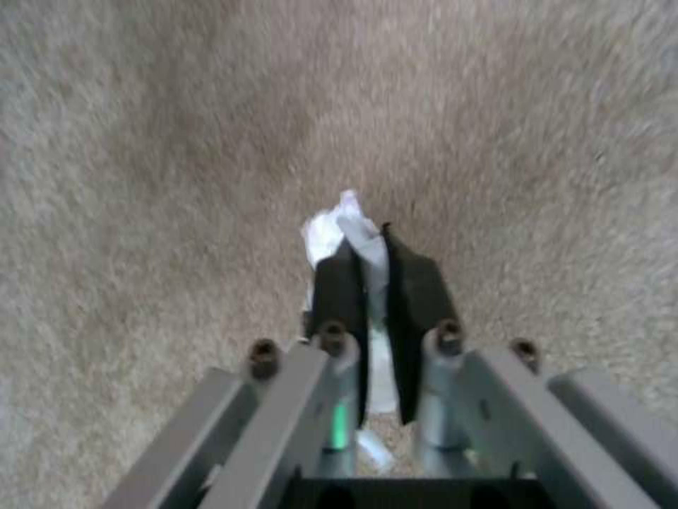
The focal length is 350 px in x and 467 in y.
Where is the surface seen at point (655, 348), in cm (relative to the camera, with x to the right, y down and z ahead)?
(12.8, 2.9, 13.9)

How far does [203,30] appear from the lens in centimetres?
17.1

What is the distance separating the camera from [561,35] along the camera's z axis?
0.132 metres

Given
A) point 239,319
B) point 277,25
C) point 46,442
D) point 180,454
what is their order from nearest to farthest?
point 180,454, point 277,25, point 239,319, point 46,442

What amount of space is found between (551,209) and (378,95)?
0.267ft

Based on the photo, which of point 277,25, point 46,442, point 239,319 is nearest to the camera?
point 277,25

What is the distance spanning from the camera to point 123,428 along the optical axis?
229 mm

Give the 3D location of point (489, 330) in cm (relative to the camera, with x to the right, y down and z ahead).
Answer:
(6.8, 2.6, 15.5)

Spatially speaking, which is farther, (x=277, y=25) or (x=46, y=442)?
(x=46, y=442)

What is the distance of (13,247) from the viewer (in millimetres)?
228

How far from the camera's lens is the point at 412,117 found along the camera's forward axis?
151 millimetres

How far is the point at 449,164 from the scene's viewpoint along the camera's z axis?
0.150m

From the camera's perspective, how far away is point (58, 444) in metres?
0.250

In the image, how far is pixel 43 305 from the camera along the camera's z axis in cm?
23.0

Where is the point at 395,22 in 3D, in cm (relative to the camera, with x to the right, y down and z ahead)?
(2.4, -7.4, 14.7)

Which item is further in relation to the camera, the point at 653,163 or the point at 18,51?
the point at 18,51

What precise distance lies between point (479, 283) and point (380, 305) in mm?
56

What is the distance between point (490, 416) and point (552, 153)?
0.332 ft

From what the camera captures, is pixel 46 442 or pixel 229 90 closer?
pixel 229 90

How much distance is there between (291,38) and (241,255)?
0.085m

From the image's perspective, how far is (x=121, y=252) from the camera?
20.5 cm

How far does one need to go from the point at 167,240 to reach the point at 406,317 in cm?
15.1

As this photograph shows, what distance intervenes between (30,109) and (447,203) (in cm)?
24.5
